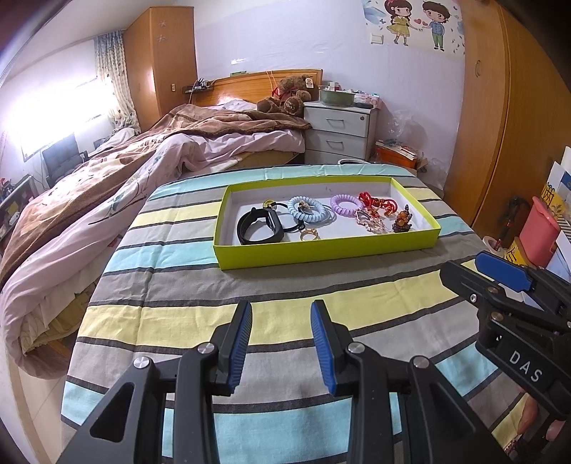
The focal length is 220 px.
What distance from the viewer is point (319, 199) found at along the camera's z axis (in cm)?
33.8

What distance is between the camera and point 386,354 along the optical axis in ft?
0.514

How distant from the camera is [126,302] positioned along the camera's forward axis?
195 millimetres

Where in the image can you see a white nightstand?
(339, 130)

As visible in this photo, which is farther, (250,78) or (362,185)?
(250,78)

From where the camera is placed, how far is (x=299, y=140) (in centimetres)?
114.8

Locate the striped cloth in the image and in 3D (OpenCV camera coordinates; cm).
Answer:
(178, 286), at (-11.4, 4.0, 21.8)

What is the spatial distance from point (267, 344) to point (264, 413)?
0.060 metres

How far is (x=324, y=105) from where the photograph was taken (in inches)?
41.33

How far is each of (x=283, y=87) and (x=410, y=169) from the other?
102.5 cm

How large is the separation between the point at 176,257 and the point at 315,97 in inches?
58.63

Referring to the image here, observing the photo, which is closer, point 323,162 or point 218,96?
point 323,162

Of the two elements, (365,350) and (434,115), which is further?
(434,115)

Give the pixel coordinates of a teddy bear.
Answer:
(290, 95)

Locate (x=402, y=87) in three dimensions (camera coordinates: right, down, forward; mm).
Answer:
(830, -1135, 1049)

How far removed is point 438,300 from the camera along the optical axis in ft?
0.624

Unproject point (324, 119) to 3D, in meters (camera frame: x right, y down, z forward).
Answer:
(0.239, -0.752, 1.088)

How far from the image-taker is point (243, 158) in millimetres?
903

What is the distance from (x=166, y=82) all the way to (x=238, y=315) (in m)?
2.531

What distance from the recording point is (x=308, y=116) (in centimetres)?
111.9
